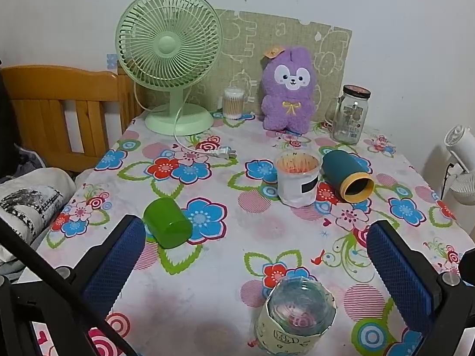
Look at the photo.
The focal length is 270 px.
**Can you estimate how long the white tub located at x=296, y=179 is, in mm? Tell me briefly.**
I'd guess 93 mm.

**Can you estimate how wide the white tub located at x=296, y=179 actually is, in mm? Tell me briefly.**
Around 64 mm, I'd say.

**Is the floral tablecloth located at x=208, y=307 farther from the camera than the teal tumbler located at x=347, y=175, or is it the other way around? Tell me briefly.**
The teal tumbler is farther.

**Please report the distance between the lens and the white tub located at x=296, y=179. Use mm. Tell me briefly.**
Somewhere near 393 mm.

